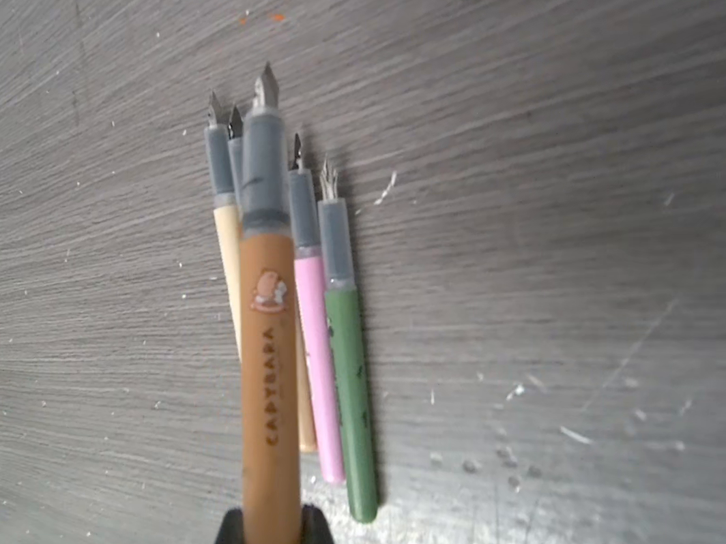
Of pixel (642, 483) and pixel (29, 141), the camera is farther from pixel (29, 141).
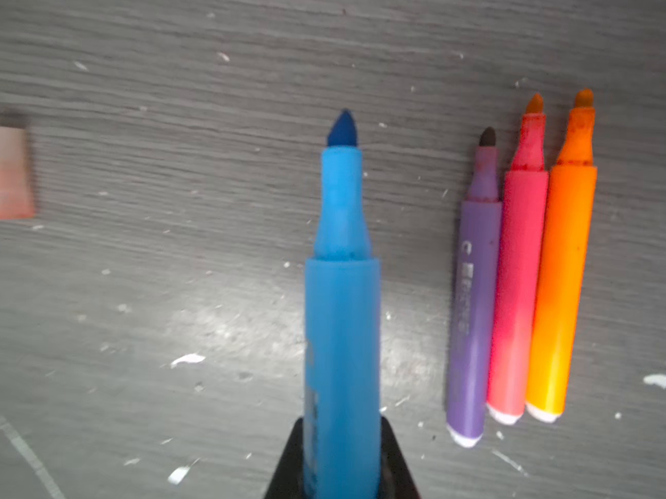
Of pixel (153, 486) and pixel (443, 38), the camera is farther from pixel (153, 486).
